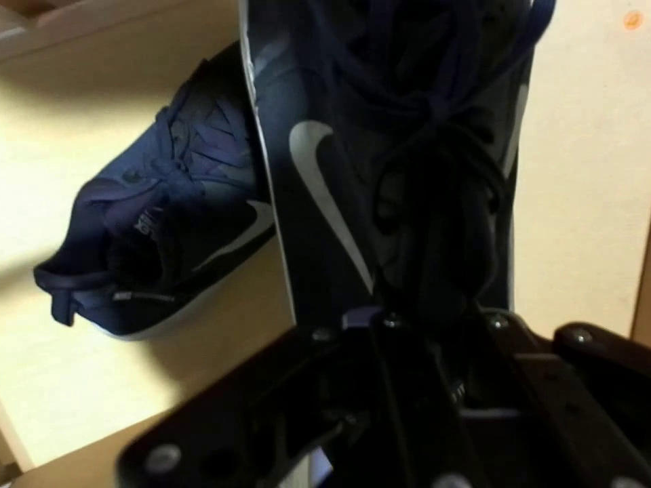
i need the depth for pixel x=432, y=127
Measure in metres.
0.142 metres

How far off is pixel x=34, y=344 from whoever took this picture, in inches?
17.2 inches

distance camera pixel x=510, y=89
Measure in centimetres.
14.6 centimetres

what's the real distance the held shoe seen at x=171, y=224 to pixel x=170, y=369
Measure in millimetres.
171 millimetres

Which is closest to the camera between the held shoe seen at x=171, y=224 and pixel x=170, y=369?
the held shoe seen at x=171, y=224

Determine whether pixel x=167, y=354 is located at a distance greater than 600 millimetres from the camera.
no

